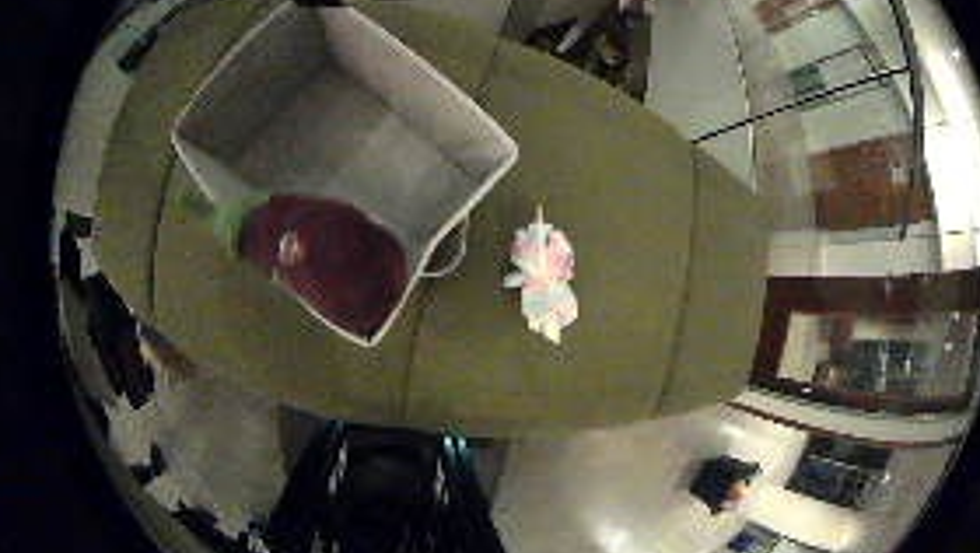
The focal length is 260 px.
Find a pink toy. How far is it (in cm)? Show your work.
Position in the image: (540, 274)
Opposite edges: (535, 219), (544, 337)
Size in pixels = √((544 - 535)² + (337 - 219)²) = 118 px
Real size ≈ 15.4 cm
Depth = focal length × real size / size in pixels = 260 × 15.4 / 118 = 33.9 cm
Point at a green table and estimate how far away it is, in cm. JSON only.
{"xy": [635, 218], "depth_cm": 51.3}
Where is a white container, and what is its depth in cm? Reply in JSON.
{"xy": [442, 134], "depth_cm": 31.2}
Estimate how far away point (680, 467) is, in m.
1.261
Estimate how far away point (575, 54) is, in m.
3.736
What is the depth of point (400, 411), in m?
0.338
